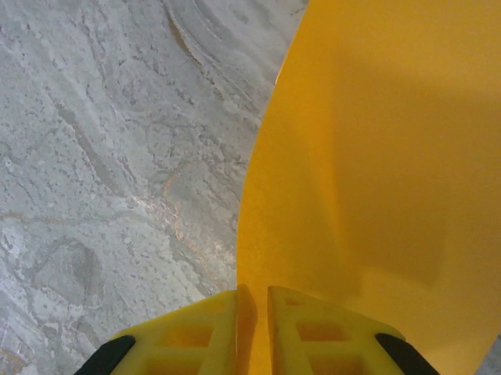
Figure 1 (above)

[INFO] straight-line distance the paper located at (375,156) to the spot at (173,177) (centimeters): 7
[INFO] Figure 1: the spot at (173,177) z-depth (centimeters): 12
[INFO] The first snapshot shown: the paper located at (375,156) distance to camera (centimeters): 10
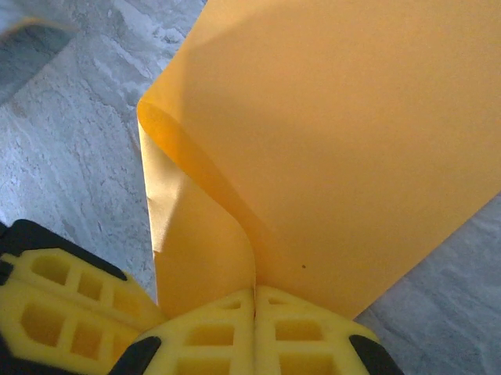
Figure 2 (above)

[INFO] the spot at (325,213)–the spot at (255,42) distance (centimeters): 5
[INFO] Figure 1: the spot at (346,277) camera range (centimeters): 11
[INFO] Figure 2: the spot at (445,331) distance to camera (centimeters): 7
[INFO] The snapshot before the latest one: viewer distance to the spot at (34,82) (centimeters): 13
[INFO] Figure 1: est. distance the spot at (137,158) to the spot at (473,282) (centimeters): 13
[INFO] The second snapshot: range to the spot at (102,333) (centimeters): 8
